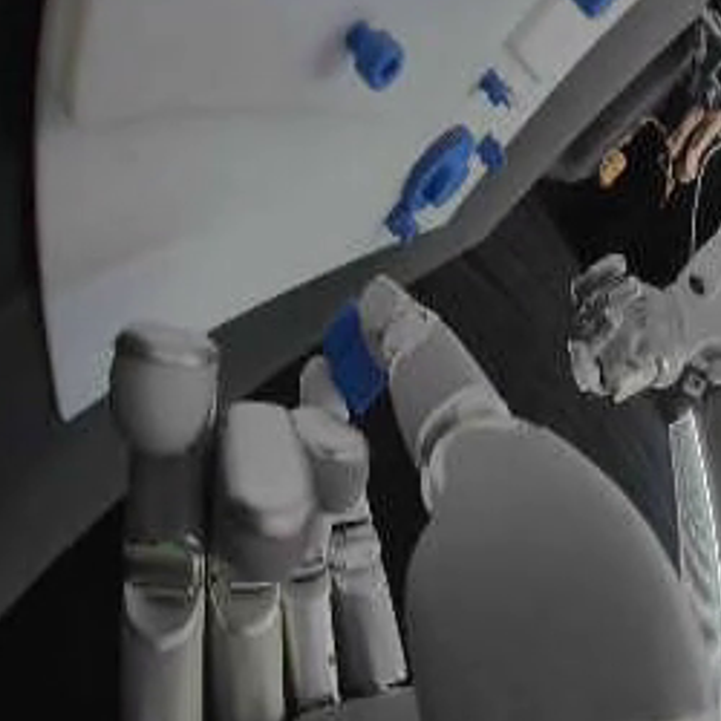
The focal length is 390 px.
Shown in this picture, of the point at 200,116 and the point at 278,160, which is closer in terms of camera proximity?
the point at 200,116

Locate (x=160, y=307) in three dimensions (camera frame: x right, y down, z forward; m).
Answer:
(-0.082, -0.020, 0.150)

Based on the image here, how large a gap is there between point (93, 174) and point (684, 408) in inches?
140.56

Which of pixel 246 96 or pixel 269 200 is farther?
pixel 269 200

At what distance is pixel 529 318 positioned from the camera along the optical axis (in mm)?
1474

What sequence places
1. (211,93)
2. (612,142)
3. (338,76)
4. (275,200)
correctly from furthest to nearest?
(612,142)
(275,200)
(338,76)
(211,93)

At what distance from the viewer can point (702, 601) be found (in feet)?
3.658

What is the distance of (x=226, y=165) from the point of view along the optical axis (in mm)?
125

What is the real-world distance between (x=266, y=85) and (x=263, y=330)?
0.613ft

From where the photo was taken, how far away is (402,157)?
8.83 inches

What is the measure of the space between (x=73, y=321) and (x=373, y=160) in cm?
15.3

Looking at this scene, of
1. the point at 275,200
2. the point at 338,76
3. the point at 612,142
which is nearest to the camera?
the point at 338,76

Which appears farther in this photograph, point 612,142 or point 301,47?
point 612,142

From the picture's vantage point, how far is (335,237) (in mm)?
242

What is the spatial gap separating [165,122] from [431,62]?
0.399ft

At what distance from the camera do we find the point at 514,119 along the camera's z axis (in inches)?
12.29

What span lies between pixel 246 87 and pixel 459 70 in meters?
0.132

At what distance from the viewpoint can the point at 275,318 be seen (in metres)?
0.285

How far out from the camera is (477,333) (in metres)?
1.146

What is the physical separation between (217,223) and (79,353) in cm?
6.4

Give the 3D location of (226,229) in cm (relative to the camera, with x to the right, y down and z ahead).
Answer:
(-5.4, -4.3, 15.2)

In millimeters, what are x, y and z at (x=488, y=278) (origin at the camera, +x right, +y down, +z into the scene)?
(474, -260, 1413)

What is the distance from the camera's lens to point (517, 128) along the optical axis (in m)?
0.342
